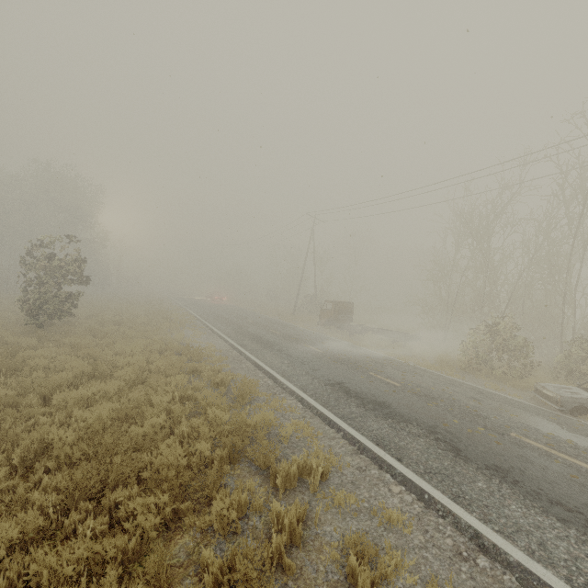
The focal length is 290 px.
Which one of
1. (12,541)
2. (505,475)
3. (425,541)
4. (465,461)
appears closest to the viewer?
(12,541)

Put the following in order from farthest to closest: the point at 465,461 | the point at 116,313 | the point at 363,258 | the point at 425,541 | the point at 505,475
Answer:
the point at 363,258 > the point at 116,313 > the point at 465,461 > the point at 505,475 > the point at 425,541

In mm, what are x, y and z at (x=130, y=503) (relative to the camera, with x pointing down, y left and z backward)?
(2827, 2218, -3977)

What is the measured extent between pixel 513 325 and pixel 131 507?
1543cm

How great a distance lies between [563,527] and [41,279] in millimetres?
19724

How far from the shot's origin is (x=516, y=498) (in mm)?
4867

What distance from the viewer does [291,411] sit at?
7.99 meters

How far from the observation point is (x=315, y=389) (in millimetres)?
9414

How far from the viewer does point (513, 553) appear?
386 cm

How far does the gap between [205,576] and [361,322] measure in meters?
28.3

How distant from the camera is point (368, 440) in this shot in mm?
6484

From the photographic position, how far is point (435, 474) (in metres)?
5.40

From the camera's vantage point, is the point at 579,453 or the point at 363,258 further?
the point at 363,258

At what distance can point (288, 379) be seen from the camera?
401 inches

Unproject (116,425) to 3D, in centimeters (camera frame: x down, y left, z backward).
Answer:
(262, 353, -584)

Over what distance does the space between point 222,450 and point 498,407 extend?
8.42m

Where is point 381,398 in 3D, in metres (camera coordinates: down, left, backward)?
(3.16, -2.66, -8.90)

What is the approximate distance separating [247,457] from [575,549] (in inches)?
198

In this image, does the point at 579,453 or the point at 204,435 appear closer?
the point at 204,435

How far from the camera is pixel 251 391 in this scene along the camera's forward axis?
9.12 meters

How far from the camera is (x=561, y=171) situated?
1340 centimetres

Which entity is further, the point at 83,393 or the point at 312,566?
the point at 83,393

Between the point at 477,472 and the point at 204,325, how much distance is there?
18.7 metres
